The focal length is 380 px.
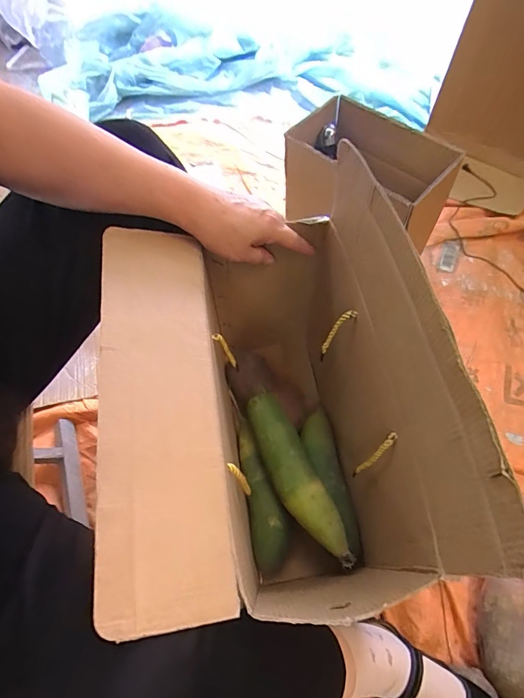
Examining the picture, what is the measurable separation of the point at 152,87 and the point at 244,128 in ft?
1.139

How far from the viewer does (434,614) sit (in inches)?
20.33

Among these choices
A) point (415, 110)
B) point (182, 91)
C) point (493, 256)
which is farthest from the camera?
point (182, 91)

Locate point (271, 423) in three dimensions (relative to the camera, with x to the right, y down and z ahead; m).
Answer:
(0.011, 0.098, 0.473)

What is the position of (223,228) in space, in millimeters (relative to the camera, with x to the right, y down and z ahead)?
(-38, -114, 378)

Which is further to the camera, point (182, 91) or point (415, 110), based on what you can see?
point (182, 91)

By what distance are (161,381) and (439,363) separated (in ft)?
0.687

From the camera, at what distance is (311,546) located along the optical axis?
444 mm

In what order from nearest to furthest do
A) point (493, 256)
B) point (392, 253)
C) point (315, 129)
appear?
point (392, 253) < point (315, 129) < point (493, 256)

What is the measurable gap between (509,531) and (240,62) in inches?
62.85

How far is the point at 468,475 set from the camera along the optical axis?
22.8cm

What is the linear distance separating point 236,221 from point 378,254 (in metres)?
0.139

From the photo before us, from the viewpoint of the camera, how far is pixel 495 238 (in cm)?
89.5

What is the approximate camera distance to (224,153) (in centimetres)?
111.4

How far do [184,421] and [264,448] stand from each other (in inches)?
7.82

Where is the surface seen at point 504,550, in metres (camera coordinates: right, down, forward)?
(0.129, 0.109, 0.196)

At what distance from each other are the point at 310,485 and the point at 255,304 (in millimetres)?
272

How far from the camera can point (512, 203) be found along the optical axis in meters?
1.034

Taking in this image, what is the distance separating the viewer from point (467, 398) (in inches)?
8.96

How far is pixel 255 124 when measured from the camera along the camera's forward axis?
3.919 ft

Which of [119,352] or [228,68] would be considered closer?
[119,352]

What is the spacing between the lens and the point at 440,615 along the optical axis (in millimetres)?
521

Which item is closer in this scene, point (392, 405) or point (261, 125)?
point (392, 405)
